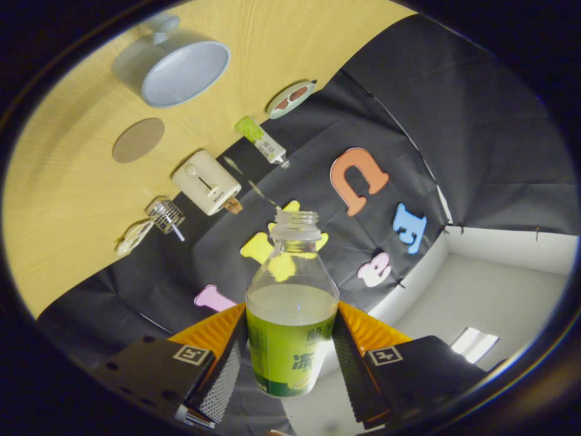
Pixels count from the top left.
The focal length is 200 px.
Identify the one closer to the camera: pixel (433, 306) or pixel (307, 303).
Pixel (307, 303).

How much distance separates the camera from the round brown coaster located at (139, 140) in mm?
227 mm.

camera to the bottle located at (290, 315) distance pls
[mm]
96 mm.

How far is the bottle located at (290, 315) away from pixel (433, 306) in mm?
1632 mm.

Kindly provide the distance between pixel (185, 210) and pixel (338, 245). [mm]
724 mm.

